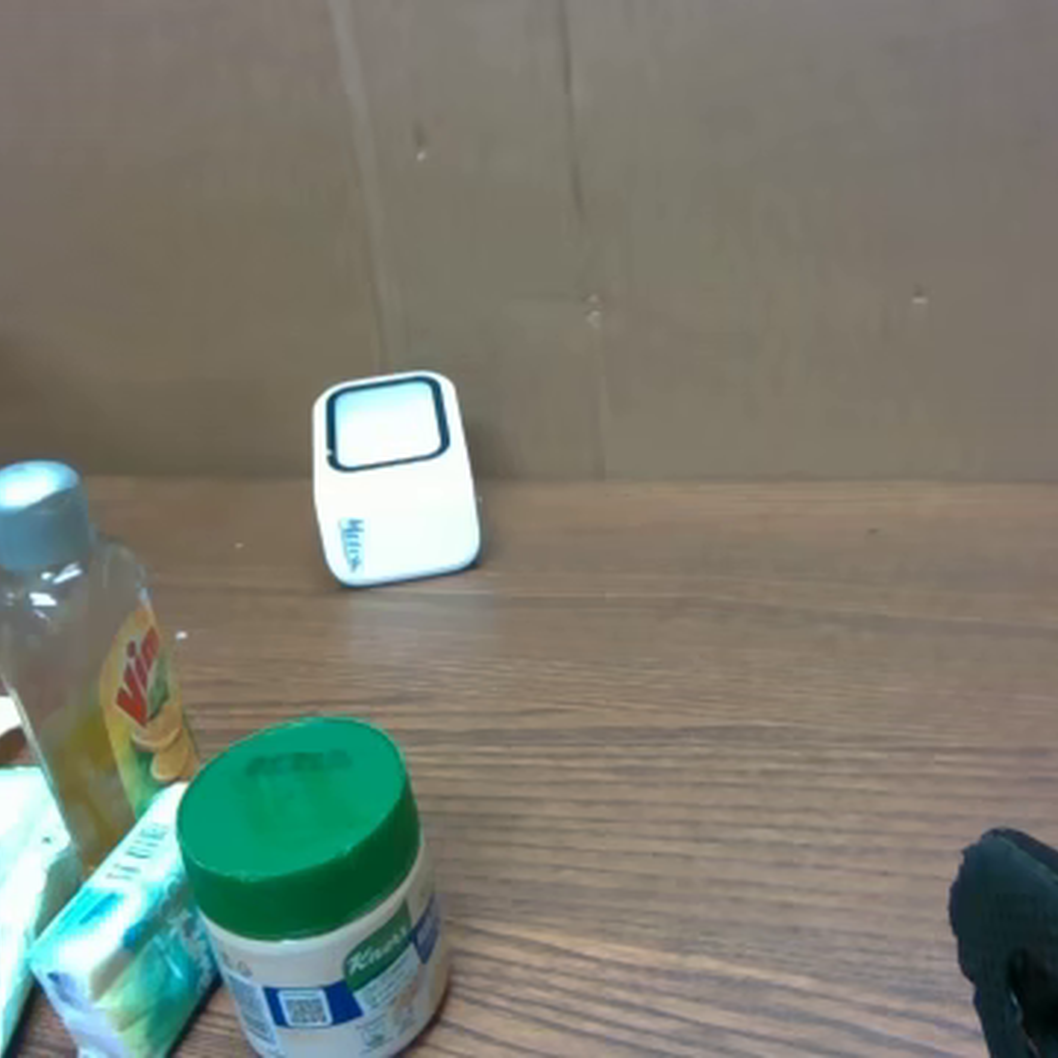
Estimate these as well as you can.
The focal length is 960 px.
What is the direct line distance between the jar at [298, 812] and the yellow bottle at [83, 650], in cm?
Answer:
9.7 cm.
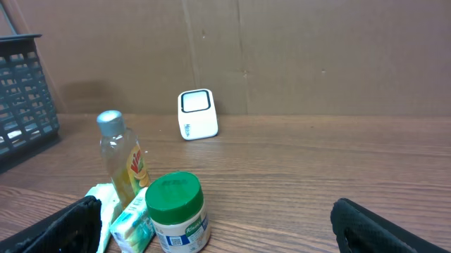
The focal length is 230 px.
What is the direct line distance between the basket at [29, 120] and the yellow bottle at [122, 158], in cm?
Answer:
42.3 cm.
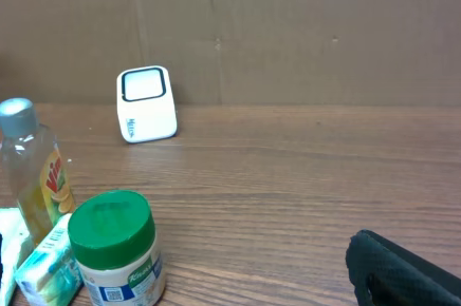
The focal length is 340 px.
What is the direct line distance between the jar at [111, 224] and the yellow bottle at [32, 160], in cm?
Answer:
10.1 cm.
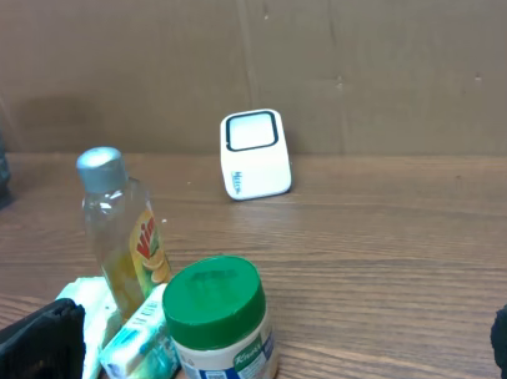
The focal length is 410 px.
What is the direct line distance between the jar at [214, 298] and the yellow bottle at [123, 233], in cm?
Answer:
9.9 cm.
